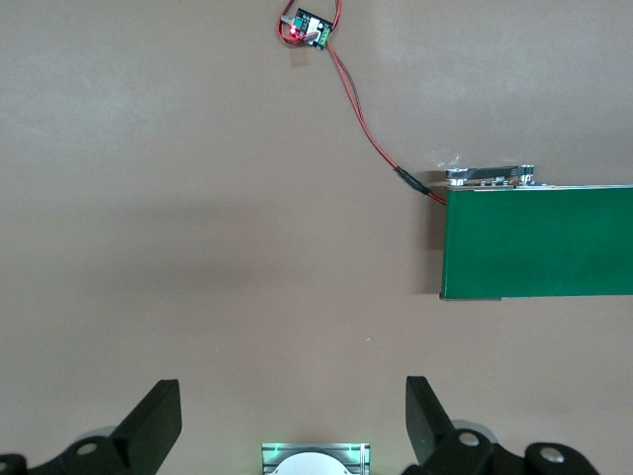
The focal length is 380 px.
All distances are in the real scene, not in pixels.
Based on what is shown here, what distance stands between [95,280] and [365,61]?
0.53m

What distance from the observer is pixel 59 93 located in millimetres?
531

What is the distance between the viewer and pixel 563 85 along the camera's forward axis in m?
0.51

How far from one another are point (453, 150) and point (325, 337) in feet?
1.14

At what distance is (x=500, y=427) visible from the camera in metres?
0.66

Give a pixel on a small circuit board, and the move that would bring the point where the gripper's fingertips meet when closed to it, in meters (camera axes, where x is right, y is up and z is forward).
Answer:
[306,28], offset (-0.007, 0.337, 0.326)

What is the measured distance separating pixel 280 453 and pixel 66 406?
39.0cm

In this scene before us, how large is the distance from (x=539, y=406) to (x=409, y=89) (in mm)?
566

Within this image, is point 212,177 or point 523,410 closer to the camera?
point 212,177

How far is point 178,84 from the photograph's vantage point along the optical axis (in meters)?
0.52

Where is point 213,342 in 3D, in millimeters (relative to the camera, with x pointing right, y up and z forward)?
(-176, -167, 632)

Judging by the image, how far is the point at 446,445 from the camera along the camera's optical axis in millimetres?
104

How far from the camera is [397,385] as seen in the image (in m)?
0.65

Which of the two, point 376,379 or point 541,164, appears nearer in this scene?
point 541,164

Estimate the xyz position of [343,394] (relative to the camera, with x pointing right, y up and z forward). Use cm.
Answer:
(4.1, -26.0, 65.4)

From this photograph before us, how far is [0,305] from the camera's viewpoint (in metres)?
0.62

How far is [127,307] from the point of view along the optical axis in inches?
24.37

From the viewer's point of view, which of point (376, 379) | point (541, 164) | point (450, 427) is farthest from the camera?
point (376, 379)
